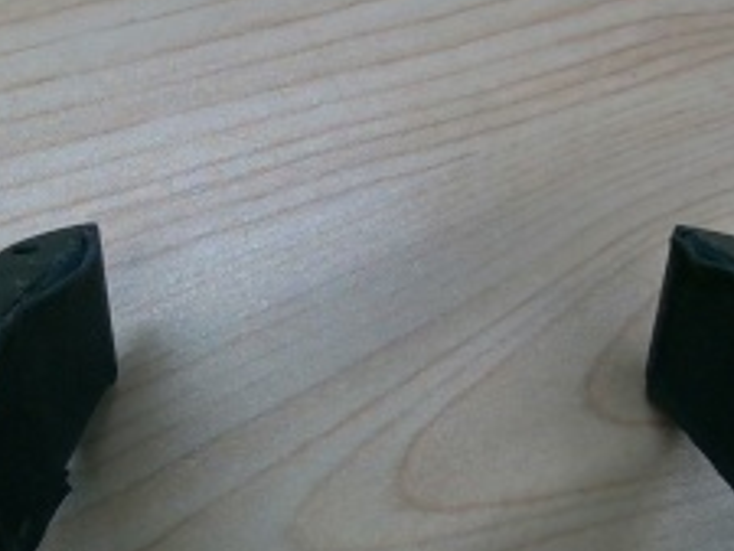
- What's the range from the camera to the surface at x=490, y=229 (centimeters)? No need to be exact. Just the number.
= 13
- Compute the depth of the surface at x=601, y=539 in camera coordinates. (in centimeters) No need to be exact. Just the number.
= 11
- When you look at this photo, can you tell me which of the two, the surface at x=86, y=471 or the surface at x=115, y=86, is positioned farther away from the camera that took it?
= surface at x=115, y=86
